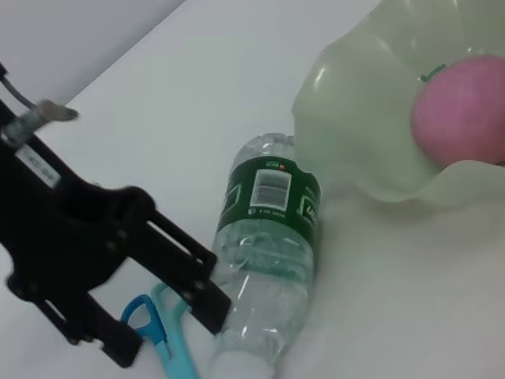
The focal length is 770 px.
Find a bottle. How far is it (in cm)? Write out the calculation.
Pixel: (266, 232)
Edge pixels: (217, 268), (312, 276)
Apparent size = √((312 - 217)² + (276 - 268)²) = 95 px
True size ≈ 5.3 cm
Depth = focal length · true size / apparent size = 770 · 5.3 / 95 = 43.0 cm
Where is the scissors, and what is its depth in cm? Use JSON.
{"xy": [164, 328], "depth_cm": 49.0}
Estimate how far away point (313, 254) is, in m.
0.445
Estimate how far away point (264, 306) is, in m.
0.407
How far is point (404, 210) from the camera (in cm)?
45.8
